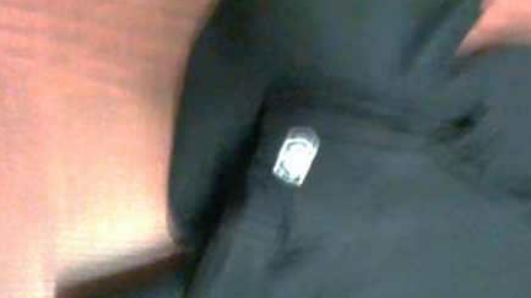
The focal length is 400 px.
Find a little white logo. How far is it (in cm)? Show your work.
Position in the image: (296, 156)
Edges: (284, 181), (309, 127)
Apparent size = sqrt((309 - 284)^2 + (181 - 127)^2) = 60 px
True size: about 3.7 cm
Depth = focal length * true size / apparent size = 400 * 3.7 / 60 = 24.7 cm
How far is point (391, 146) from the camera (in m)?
0.255
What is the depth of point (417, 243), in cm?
25.9
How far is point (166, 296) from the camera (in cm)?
22.7
